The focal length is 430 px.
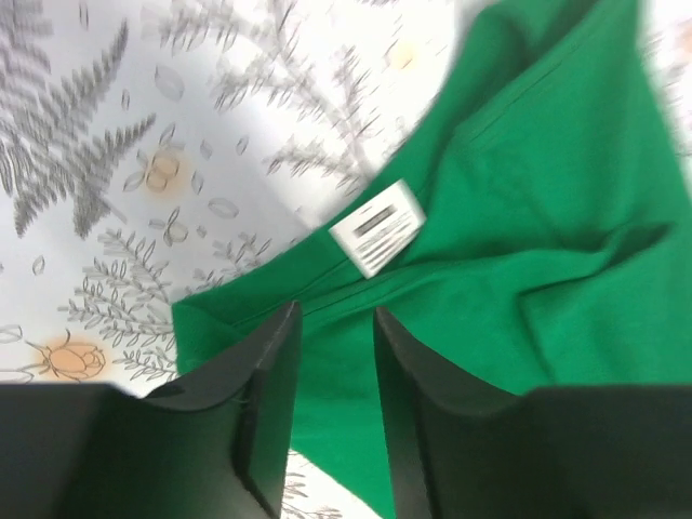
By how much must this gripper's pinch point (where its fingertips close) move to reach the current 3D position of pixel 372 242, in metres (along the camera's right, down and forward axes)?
(0.015, -0.026, 0.020)

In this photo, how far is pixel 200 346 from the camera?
168 millimetres

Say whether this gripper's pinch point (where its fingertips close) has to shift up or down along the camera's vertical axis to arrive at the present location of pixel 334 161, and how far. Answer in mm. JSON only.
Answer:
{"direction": "up", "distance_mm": 56}

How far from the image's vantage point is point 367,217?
6.62 inches

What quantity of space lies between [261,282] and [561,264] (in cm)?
13.0

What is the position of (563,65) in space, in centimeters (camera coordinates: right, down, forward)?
(8.8, -7.7, 16.3)

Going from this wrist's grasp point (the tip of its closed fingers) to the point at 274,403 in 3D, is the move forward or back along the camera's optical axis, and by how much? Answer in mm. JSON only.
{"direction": "back", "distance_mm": 53}

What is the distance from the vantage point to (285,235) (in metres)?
0.165

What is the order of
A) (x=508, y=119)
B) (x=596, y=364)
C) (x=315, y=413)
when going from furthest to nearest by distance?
(x=596, y=364) > (x=315, y=413) > (x=508, y=119)

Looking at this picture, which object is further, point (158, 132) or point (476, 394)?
point (158, 132)

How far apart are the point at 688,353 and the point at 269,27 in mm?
270

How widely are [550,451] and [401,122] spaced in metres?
0.147

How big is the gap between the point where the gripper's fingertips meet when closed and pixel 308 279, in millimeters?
27

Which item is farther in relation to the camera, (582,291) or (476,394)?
(582,291)

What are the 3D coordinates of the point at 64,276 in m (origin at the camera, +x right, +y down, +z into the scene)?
(-0.099, 0.005, 0.152)

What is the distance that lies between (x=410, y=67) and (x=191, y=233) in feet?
0.333

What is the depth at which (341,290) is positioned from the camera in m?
0.173

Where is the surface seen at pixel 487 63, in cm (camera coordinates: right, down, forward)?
(5.7, -7.6, 16.0)

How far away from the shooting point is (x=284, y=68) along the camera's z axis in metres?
0.146

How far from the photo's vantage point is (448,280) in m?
0.180

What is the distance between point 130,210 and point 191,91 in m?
0.047

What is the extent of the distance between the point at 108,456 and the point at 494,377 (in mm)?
199

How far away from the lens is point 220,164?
152 millimetres

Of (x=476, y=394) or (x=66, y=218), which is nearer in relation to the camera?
(x=476, y=394)

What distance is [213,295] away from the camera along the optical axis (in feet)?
0.543

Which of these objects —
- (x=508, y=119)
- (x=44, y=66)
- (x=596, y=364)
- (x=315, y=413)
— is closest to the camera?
(x=44, y=66)

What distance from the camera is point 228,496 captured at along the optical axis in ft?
0.217
